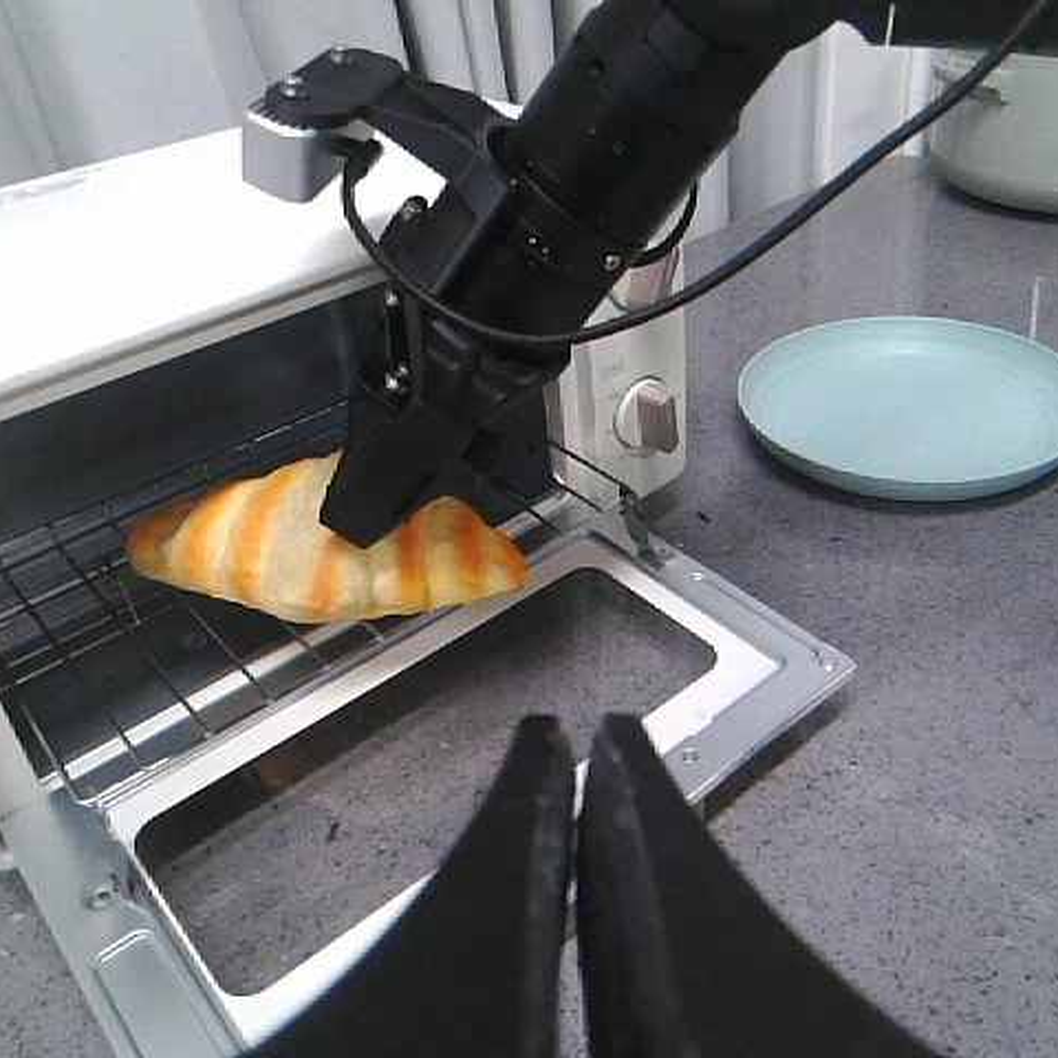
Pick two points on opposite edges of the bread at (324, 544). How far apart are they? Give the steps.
Real size ≈ 6.3 cm
Edge pixels: (314, 459), (333, 619)
Apparent size = √((333 − 314)² + (619 − 459)²) = 161 px
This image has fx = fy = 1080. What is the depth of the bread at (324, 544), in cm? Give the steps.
Depth = focal length × real size / apparent size = 1080 × 6.3 / 161 = 42.3 cm
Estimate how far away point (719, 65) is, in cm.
29.7
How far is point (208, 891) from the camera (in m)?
0.404
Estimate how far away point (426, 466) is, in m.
0.368
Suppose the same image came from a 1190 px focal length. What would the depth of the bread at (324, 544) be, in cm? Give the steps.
Depth = focal length × real size / apparent size = 1190 × 6.3 / 161 = 46.6 cm
